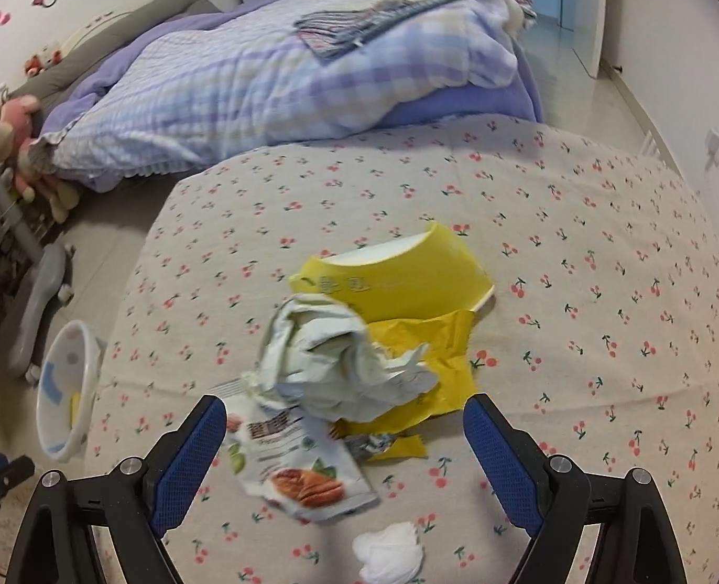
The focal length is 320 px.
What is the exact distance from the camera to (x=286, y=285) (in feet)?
0.846

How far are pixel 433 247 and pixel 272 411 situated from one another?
13.4 centimetres

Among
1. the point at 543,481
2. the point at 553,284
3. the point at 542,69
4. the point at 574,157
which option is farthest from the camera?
the point at 542,69

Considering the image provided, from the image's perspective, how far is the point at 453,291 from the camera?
19.1cm

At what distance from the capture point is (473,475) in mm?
163

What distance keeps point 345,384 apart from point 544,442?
0.139 metres

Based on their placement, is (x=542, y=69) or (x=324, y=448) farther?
(x=542, y=69)

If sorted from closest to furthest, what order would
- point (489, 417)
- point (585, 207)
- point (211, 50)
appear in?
point (489, 417)
point (585, 207)
point (211, 50)

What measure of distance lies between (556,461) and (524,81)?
1.309ft

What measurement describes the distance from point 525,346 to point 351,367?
0.136 metres

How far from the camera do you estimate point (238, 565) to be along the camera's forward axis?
0.146m

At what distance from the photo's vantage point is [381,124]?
0.353 metres

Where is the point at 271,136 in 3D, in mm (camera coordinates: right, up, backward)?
(-114, 208, -384)

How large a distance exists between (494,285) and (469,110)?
0.221 meters

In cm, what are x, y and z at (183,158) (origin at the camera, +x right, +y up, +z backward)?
(-33.1, 26.0, -51.4)

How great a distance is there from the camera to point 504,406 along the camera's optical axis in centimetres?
18.2

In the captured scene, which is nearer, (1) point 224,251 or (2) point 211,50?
(1) point 224,251

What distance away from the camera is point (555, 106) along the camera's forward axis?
1.007 m

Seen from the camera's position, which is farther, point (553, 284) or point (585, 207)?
point (585, 207)

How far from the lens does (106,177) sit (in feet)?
2.659

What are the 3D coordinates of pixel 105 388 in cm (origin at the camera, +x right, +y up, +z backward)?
(-26.1, -9.5, -24.5)

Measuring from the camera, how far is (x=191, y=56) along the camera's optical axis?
52.2 cm

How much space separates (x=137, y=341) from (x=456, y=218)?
0.323m
